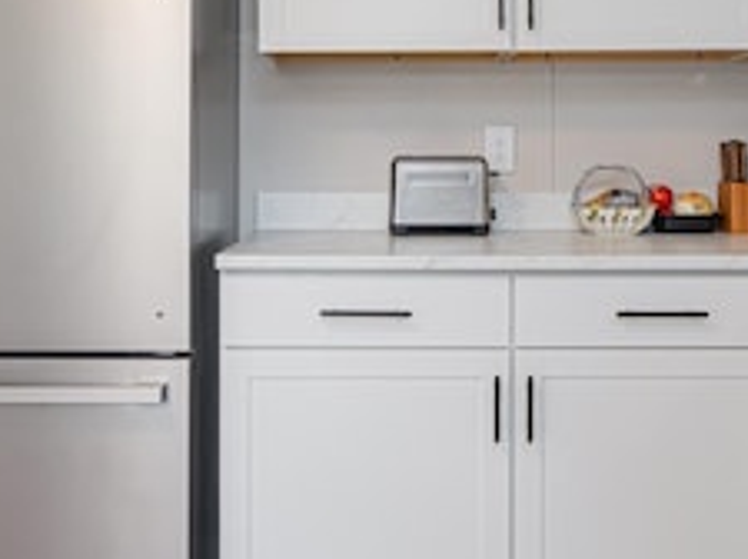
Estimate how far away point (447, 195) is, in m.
3.209
